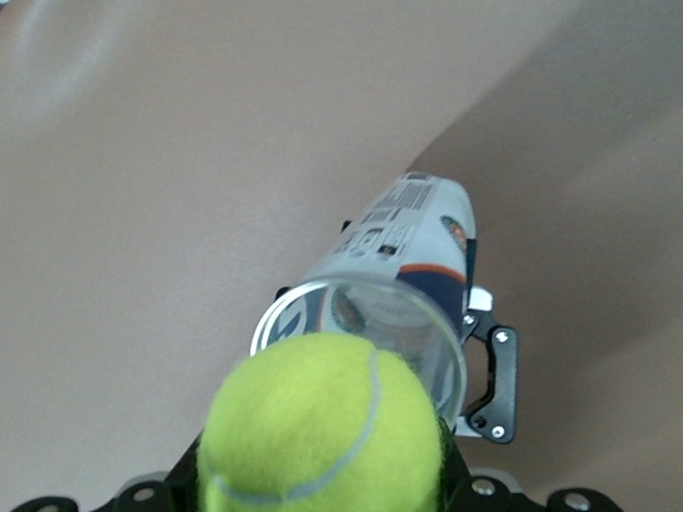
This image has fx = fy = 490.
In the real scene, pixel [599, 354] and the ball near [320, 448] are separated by 13.0in, point to point.
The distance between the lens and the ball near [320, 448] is 4.2in.
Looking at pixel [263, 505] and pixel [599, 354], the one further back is pixel [599, 354].
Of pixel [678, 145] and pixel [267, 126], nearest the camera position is pixel [678, 145].
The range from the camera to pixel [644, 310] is 13.5in.
